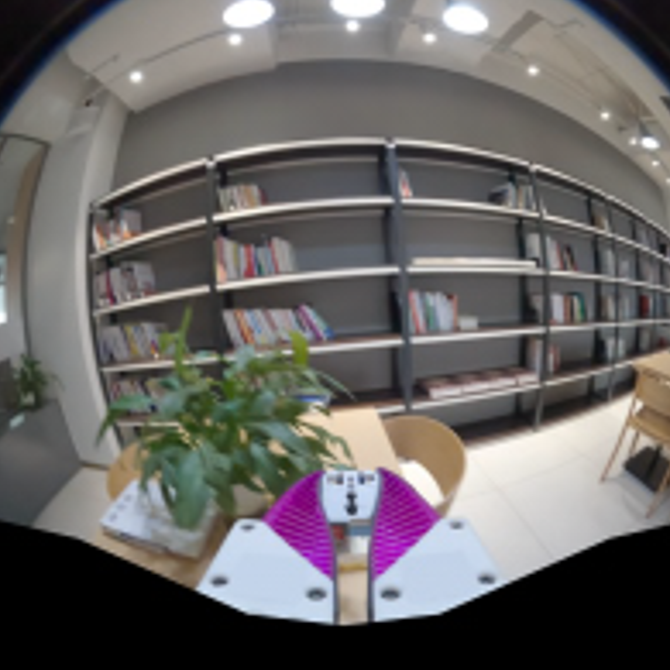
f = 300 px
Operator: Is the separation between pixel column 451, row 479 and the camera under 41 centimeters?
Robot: no
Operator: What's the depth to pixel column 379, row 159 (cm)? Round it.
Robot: 180 centimeters
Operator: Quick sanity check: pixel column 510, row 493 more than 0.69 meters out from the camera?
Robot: yes
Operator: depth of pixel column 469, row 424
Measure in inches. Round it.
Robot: 83 inches
